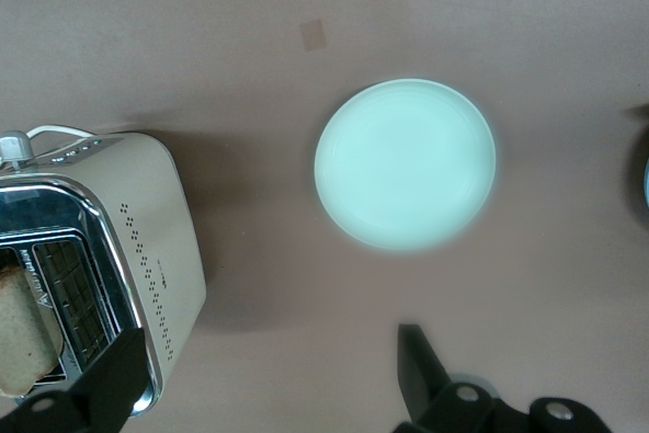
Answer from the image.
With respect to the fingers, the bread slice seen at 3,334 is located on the left.
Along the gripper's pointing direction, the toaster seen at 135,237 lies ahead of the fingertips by 21.1 cm.
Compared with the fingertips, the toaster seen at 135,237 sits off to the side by 13.8 cm left.
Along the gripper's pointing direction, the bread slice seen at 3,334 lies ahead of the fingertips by 17.8 cm.
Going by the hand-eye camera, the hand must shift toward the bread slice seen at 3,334 down.
